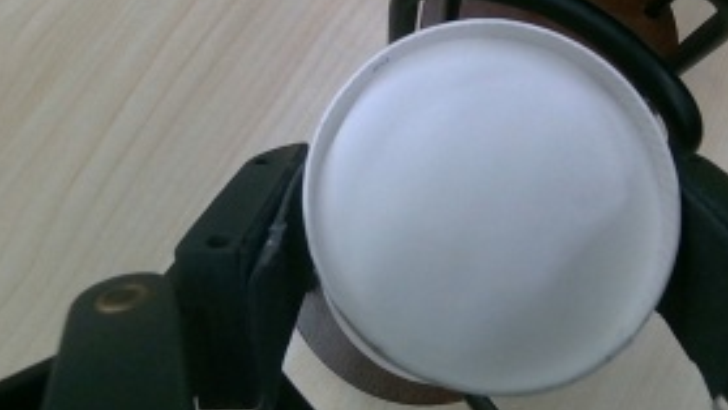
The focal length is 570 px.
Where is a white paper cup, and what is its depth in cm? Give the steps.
Position in the image: (491, 186)
Endpoints: (303, 207), (677, 207)
Size in pixels = 677 - 303 = 374 px
Actual size ≈ 5.0 cm
Depth = focal length * actual size / size in pixels = 570 * 5.0 / 374 = 7.6 cm
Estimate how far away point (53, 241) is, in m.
0.211
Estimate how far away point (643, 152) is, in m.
0.077
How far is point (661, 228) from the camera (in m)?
0.075
